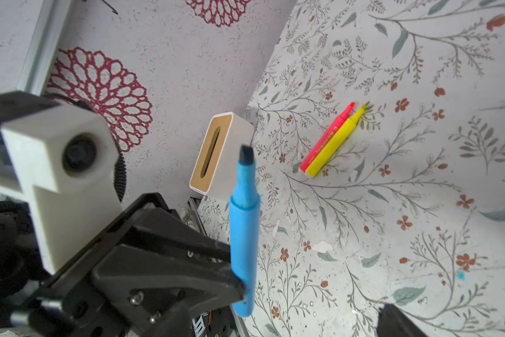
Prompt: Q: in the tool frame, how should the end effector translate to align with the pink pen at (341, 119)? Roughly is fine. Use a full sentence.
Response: The alignment correction needed for the pink pen at (341, 119) in the end effector's frame is 85 millimetres right and 28 millimetres up.

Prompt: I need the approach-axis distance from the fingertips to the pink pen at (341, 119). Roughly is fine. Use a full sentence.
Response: For the fingertips to be even with the pink pen at (341, 119), the arm must advance 266 millimetres.

